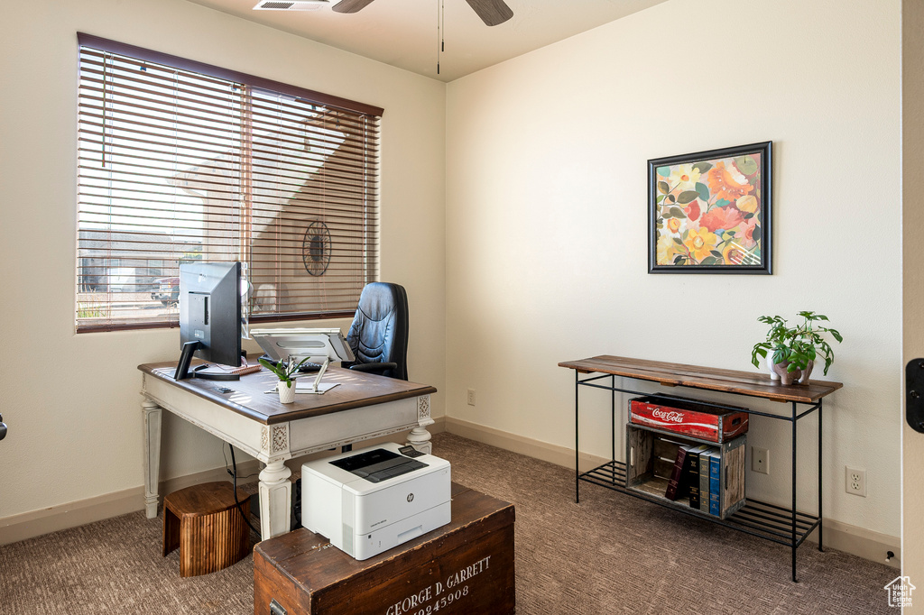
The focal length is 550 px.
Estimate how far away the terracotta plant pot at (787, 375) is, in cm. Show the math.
Opposite edges: (773, 370), (802, 370)
True size ≈ 12.6 cm
Apparent size = 802 - 773 = 29 px
Depth = focal length · true size / apparent size = 550 · 12.6 / 29 = 239.0 cm
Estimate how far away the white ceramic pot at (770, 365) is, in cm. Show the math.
Opposite edges: (768, 351), (775, 380)
True size ≈ 13.8 cm
Apparent size = √((775 - 768)² + (380 - 351)²) = 30 px
Depth = focal length · true size / apparent size = 550 · 13.8 / 30 = 253.0 cm
